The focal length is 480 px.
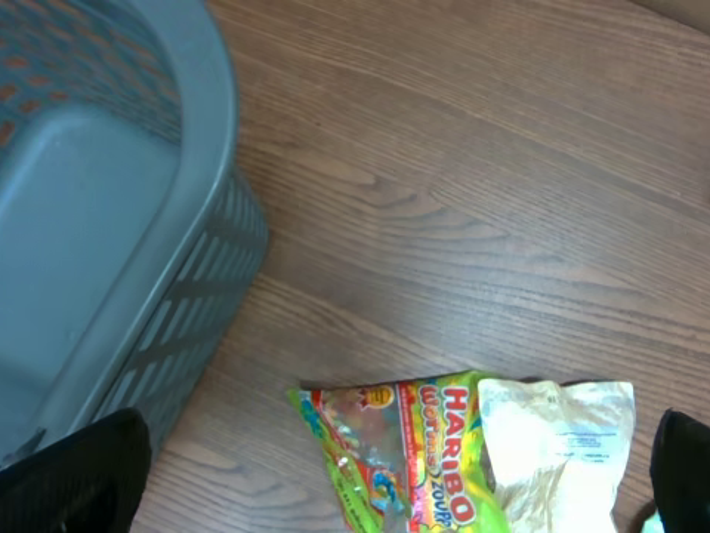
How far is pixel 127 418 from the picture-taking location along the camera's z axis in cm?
9.3

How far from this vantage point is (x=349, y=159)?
447mm

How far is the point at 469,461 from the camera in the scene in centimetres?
40.2

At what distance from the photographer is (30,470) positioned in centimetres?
7.2

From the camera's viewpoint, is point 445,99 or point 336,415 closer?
point 336,415

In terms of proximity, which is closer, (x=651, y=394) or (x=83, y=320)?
(x=651, y=394)

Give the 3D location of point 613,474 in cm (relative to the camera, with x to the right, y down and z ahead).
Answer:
(20.8, 16.8, 36.7)

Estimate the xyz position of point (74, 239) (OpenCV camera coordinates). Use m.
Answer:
(-0.253, -0.025, 0.458)

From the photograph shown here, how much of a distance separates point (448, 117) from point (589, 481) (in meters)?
0.335

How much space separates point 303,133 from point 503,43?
0.207 metres

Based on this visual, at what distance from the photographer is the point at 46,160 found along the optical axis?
18.40 inches

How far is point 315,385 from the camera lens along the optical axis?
17.10 inches

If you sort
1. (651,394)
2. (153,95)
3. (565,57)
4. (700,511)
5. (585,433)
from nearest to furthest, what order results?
1. (700,511)
2. (153,95)
3. (585,433)
4. (651,394)
5. (565,57)

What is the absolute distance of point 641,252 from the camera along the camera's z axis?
42.0 centimetres

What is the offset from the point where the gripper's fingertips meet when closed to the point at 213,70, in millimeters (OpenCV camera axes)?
(-54, -99, 69)

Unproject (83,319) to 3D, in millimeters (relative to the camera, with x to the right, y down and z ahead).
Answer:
(-242, 47, 451)

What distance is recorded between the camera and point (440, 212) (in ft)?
1.433

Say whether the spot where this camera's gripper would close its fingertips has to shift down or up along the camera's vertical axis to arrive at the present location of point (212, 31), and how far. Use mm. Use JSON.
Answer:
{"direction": "up", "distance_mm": 112}

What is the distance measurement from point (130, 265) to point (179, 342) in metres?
0.126

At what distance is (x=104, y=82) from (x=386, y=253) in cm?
25.3

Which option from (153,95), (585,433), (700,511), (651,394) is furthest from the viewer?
(651,394)

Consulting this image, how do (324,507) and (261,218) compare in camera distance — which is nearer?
(261,218)

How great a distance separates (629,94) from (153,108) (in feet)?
1.361

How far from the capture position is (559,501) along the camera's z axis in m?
0.367

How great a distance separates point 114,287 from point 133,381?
83 mm

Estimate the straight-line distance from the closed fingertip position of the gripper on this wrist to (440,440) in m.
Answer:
0.316

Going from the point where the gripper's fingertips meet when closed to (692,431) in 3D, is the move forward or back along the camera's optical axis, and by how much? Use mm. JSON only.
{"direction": "back", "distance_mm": 19}
